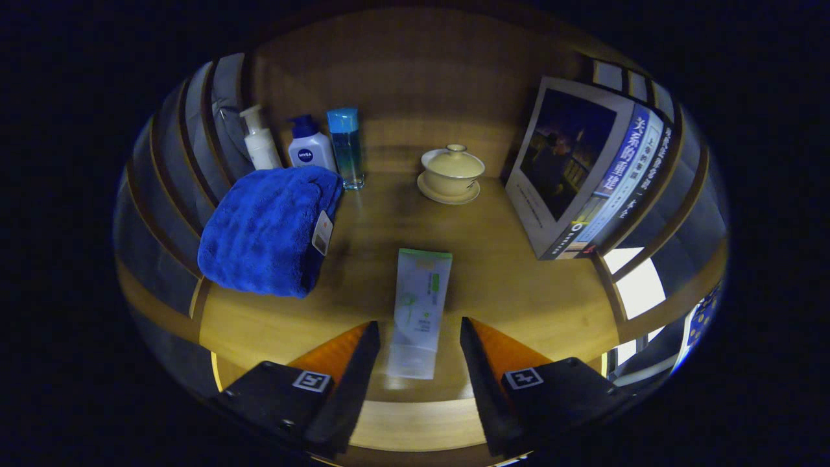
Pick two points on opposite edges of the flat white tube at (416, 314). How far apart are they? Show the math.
True span: about 5.2 cm
Edge pixels: (394, 313), (442, 317)
Span in pixels = sqrt((442 - 394)^2 + (317 - 313)^2) = 48 px
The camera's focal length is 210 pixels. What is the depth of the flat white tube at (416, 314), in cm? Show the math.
Distance = focal length * true span / span in pixels = 210 * 5.2 / 48 = 22.8 cm
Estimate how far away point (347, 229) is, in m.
0.286
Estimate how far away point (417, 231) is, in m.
0.290
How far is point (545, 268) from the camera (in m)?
0.258
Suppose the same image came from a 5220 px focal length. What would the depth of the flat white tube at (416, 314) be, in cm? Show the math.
Distance = focal length * true span / span in pixels = 5220 * 5.2 / 48 = 565.5 cm
